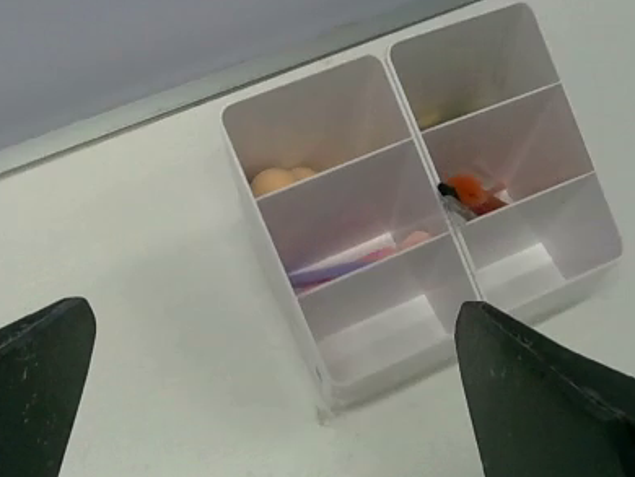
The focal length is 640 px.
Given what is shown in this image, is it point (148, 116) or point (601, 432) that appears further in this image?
point (148, 116)

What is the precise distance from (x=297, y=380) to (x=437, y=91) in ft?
0.67

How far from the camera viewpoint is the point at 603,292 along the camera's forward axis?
0.43 metres

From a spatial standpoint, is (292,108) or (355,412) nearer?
(292,108)

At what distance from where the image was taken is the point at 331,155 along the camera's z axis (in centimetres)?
40.9

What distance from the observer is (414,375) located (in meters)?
0.40

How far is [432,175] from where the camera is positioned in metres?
0.34

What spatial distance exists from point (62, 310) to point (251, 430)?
0.898 feet

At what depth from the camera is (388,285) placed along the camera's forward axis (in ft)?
1.25

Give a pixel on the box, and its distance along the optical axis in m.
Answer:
[347, 393], 0.356 m

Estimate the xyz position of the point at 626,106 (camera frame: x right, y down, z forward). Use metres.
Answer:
(0.240, -0.102, 0.499)

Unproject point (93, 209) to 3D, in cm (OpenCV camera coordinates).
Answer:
(-16.2, -2.1, 45.5)

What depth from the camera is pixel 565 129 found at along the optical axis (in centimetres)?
37.4

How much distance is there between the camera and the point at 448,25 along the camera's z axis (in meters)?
0.36

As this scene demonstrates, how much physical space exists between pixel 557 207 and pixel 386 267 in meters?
0.12

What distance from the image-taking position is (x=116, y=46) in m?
0.46

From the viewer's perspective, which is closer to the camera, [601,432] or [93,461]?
[601,432]

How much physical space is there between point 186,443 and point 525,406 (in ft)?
1.03
